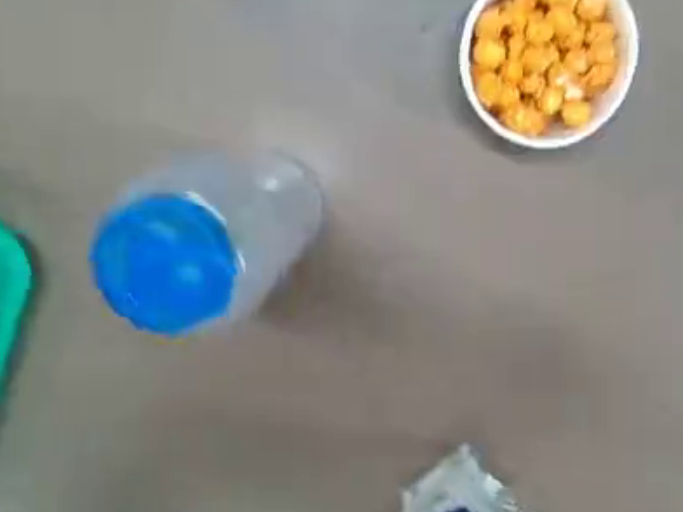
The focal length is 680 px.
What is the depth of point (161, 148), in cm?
52.2
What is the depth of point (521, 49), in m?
0.44
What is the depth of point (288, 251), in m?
0.40
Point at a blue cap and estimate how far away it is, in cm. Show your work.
Pixel: (162, 251)
Edges: (102, 291), (228, 235)
Size in pixels = √((228 - 102)² + (291 - 235)²) = 138 px
Actual size ≈ 6.3 cm
Depth = focal length · actual size / size in pixels = 680 · 6.3 / 138 = 31.0 cm
